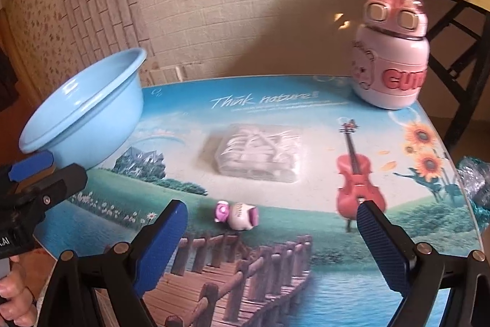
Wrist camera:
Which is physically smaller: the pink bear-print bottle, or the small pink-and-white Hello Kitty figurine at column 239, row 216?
small pink-and-white Hello Kitty figurine
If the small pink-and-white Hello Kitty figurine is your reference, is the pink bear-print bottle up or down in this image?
up
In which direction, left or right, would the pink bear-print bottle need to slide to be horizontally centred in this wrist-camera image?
left
